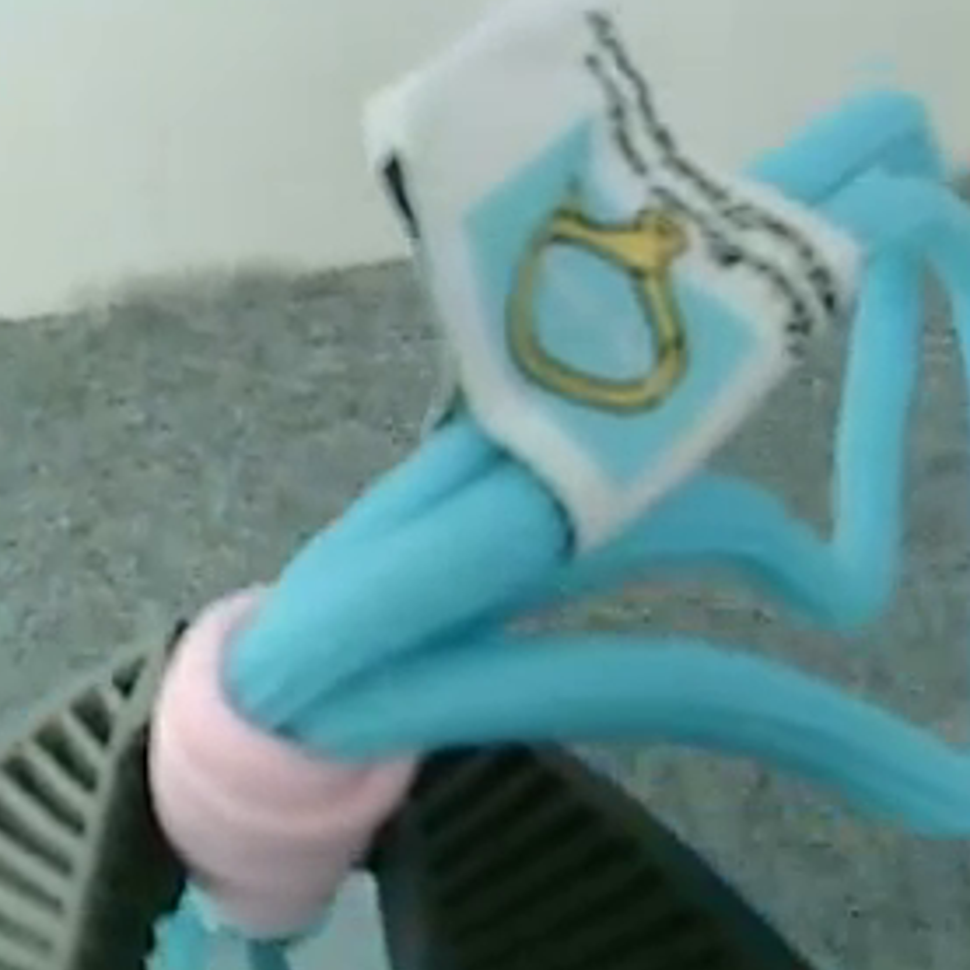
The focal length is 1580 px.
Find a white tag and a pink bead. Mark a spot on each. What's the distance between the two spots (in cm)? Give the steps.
White tag: at (621, 250), depth ≈ 9.6 cm
Pink bead: at (246, 793), depth ≈ 10.3 cm
Difference across the image ≈ 4.2 cm
Depth difference = 10.3 - 9.6 = 0.7 cm
Total distance = √(difference across the image² + depth difference²) = √(4.2² + 0.7²) = 4.3 cm
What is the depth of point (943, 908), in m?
0.319
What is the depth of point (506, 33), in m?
0.092
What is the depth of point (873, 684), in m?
0.344
